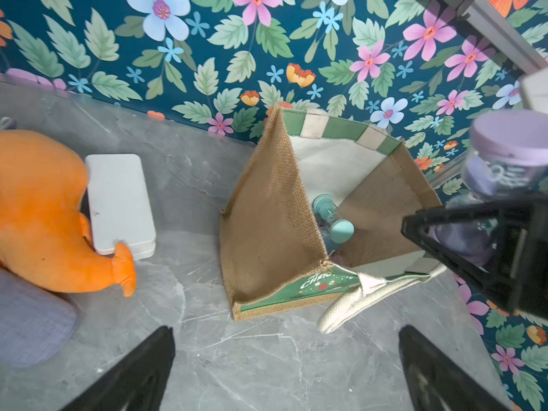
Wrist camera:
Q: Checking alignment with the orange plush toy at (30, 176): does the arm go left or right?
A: left
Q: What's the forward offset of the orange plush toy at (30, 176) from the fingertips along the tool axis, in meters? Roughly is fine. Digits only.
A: 0.17
